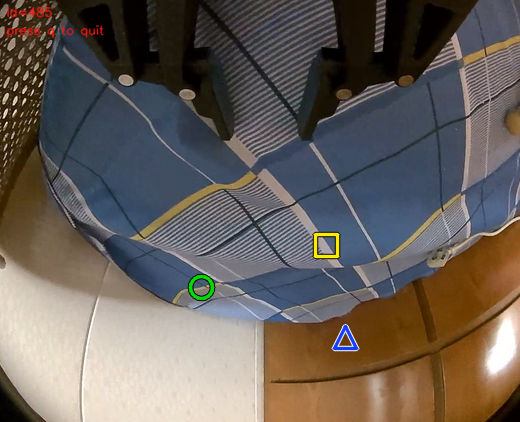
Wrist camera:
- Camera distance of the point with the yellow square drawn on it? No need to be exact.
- 18 cm
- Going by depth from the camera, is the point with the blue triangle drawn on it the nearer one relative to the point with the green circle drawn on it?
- no
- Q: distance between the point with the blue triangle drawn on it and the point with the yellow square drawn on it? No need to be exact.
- 33 cm
